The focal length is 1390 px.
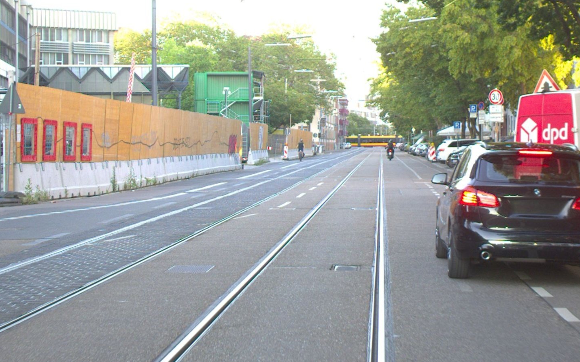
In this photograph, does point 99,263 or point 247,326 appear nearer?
point 247,326

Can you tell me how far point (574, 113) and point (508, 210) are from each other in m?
10.3

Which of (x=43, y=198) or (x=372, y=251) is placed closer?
(x=372, y=251)

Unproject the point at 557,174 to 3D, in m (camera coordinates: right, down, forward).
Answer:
(3.22, -0.08, 16.74)

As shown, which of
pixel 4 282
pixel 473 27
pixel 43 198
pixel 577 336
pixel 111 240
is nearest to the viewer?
pixel 577 336

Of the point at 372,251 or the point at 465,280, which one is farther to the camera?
the point at 372,251

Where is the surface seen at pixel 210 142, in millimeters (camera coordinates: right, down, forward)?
(-3823, -1836, 66559)

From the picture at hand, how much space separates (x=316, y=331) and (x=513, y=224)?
15.3ft

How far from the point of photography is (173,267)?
16.7 metres

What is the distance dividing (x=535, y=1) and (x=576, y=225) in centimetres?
2611

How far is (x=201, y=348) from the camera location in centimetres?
1050

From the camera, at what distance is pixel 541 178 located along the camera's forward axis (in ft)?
50.8

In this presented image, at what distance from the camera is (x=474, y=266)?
15443 mm

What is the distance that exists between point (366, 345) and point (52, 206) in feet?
73.8

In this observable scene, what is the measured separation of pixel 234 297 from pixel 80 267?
3825mm

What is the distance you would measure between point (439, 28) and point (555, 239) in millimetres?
54155

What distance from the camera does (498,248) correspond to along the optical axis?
14915 millimetres

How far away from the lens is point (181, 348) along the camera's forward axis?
10.4m

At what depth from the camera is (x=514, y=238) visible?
14.9m

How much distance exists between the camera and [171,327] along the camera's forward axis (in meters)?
11.2

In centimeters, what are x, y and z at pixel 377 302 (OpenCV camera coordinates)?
(82, 113, 1300)

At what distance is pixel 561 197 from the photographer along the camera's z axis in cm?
1495

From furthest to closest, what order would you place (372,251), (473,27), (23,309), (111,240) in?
(473,27), (111,240), (372,251), (23,309)
